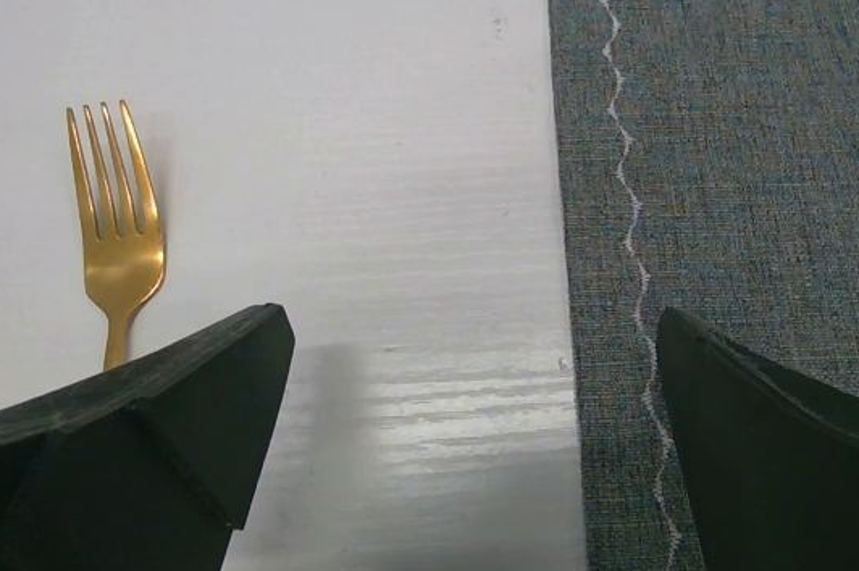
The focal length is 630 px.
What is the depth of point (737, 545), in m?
0.102
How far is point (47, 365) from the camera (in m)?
0.189
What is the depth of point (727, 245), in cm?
19.2
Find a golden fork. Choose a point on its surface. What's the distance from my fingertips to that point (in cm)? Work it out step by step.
Where the fingertips would meet: pixel (470, 317), depth ≈ 15.0 cm
Golden fork: pixel (125, 262), depth ≈ 19.5 cm
Forward = object depth − fingertip depth = 19.5 − 15.0 = 4.5 cm
Right of the fingertips ≈ -10.9 cm
Down from the fingertips ≈ -1.2 cm
Total distance = √(forward² + right² + down²) = √(4.5² + (-10.9)² + (-1.2)²) = 11.9 cm
